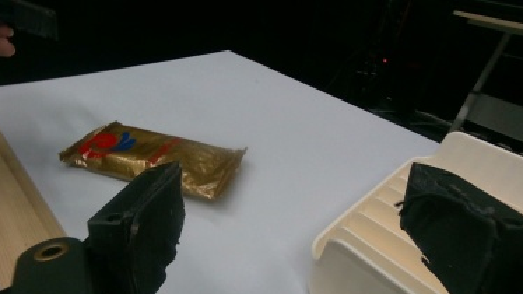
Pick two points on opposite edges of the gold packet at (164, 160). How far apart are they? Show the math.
Real size ≈ 18.8 cm
Edge pixels: (77, 142), (232, 175)
Apparent size = sqrt((232 - 77)^2 + (175 - 142)^2) = 158 px
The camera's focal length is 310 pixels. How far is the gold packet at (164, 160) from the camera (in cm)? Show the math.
Depth = focal length * real size / apparent size = 310 * 18.8 / 158 = 36.9 cm
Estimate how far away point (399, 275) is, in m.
0.204
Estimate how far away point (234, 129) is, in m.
0.456
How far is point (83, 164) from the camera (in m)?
0.339
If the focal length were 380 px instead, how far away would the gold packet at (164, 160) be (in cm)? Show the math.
Depth = focal length * real size / apparent size = 380 * 18.8 / 158 = 45.2 cm
